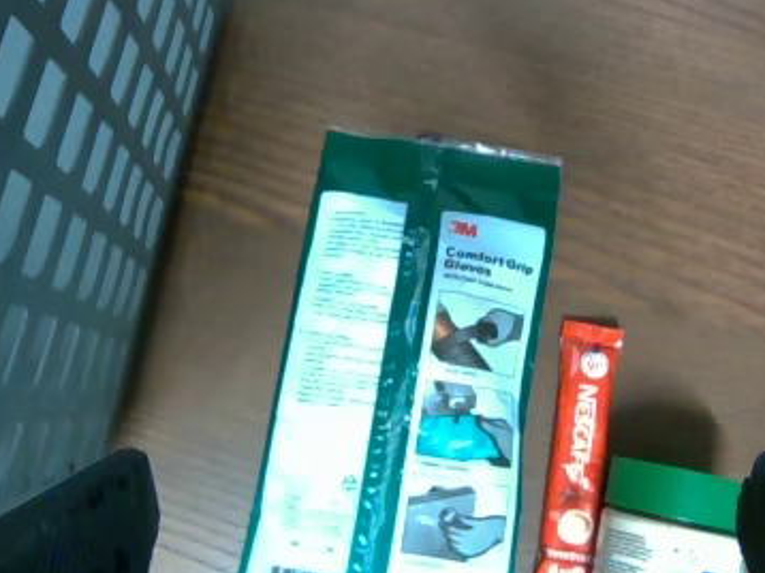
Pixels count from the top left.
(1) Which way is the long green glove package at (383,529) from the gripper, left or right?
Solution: Left
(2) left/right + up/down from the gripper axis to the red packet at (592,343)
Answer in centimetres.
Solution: Right: 8.3 centimetres and down: 14.5 centimetres
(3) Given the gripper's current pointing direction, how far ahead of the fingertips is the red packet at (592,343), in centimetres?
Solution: 24.8 centimetres
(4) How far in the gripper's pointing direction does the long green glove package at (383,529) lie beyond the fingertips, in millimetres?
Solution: 175 millimetres
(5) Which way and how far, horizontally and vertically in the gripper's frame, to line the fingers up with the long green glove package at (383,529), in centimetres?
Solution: Left: 2.9 centimetres and down: 20.5 centimetres
